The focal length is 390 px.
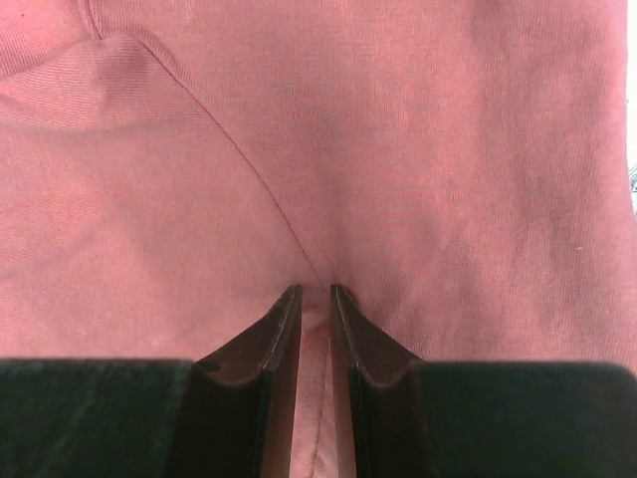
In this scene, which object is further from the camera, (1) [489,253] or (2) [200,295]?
(2) [200,295]

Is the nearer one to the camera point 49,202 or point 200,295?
point 49,202

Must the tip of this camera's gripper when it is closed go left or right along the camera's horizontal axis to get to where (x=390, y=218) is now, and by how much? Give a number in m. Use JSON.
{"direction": "right", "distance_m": 0.027}

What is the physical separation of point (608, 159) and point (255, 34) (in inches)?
4.63

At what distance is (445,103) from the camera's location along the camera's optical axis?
0.440 feet

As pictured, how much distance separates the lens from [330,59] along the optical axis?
12.7 centimetres

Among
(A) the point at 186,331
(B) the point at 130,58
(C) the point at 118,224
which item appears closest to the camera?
(B) the point at 130,58

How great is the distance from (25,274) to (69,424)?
0.147 metres

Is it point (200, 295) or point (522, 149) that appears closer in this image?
point (522, 149)

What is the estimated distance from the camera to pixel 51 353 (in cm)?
16.4

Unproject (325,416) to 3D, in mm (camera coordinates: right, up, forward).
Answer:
(3, -68, 154)

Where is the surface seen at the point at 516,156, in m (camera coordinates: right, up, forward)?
(0.067, 0.029, 0.131)

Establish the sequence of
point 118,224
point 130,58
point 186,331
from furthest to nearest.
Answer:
point 186,331
point 118,224
point 130,58

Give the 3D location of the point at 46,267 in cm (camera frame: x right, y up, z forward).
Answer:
(-10.3, -0.9, 14.6)

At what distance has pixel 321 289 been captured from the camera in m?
0.154

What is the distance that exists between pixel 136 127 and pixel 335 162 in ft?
0.225

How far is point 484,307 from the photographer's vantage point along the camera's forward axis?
0.454 feet

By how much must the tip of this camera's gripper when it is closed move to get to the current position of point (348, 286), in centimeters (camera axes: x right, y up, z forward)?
(1.3, 0.3, 0.1)

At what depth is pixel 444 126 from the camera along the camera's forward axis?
0.444 ft

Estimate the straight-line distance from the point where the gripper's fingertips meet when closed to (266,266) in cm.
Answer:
2.2

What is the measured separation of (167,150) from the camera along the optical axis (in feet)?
0.439

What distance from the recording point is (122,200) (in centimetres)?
13.9

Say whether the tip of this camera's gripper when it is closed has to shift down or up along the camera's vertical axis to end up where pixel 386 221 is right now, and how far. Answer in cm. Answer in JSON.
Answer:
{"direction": "up", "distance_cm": 2.7}

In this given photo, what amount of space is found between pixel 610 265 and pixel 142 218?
16.2cm

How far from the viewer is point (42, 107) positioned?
0.122m

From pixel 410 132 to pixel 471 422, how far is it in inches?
4.75
